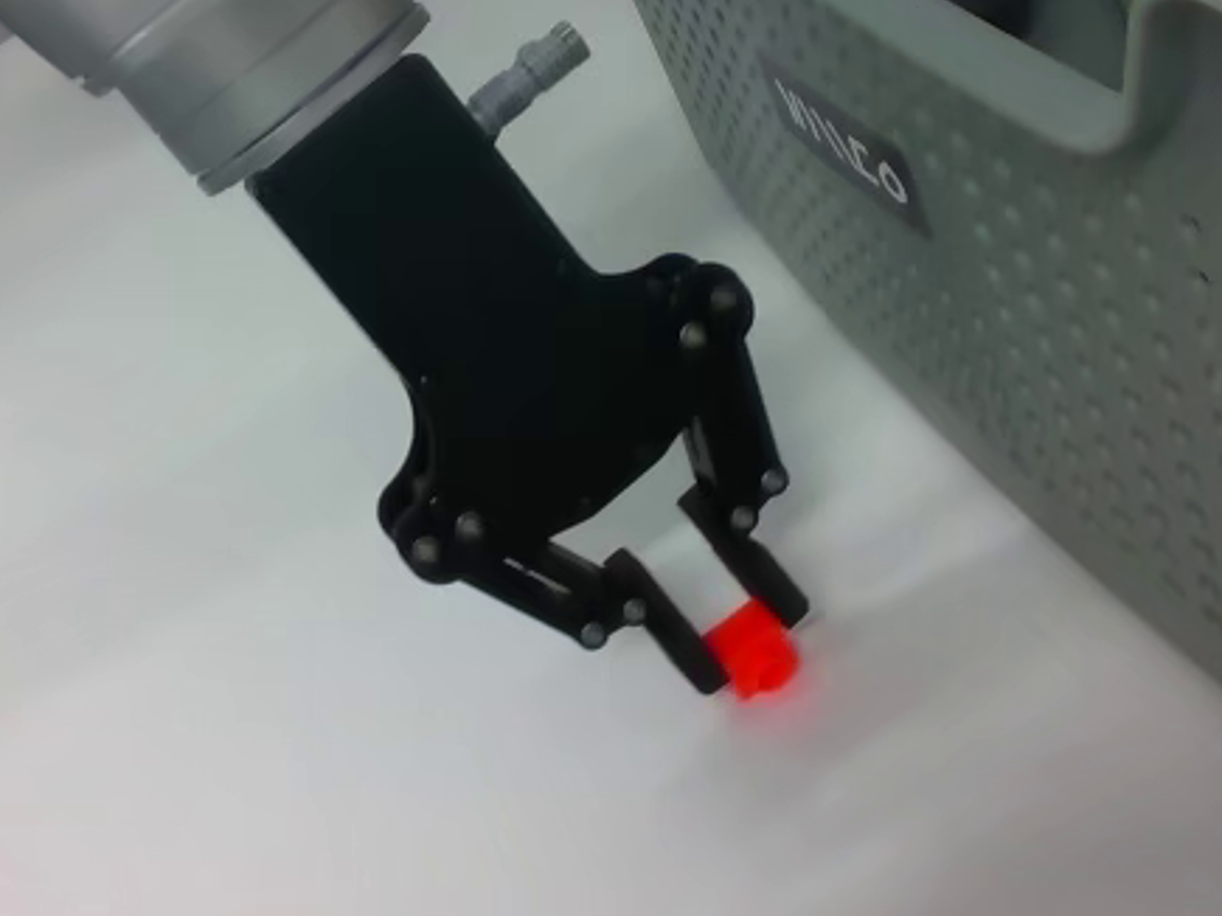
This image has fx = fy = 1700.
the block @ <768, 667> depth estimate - 35.6 centimeters
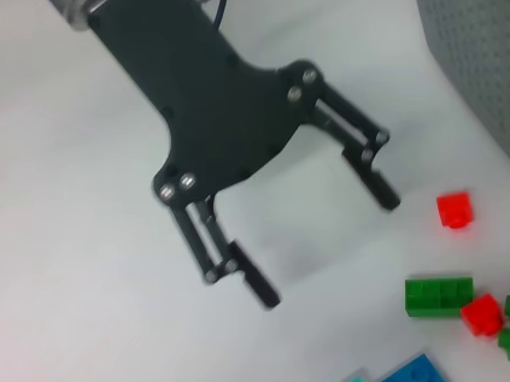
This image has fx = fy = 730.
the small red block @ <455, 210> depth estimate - 36.0 centimeters
